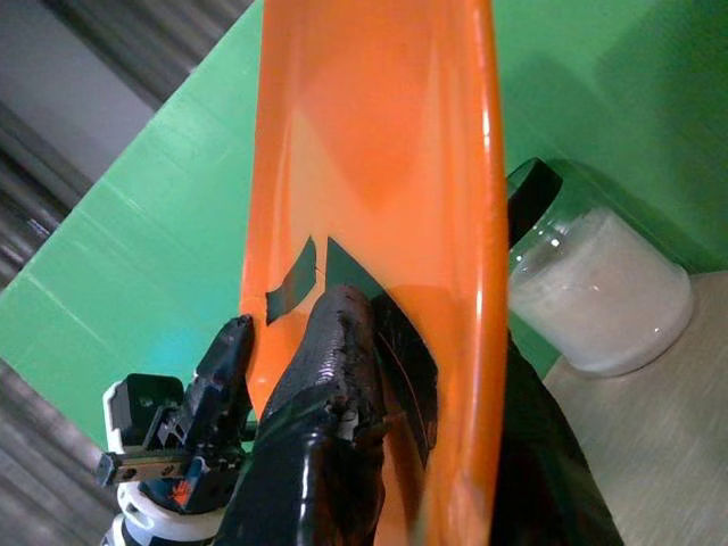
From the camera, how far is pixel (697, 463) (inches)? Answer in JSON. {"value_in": 10.2}
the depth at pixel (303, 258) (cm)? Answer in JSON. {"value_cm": 18.4}
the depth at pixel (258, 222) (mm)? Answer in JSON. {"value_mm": 240}
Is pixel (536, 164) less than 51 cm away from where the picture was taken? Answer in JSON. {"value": true}
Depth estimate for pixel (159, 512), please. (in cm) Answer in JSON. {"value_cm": 23.9}
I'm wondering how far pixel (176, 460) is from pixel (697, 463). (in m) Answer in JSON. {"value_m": 0.286}
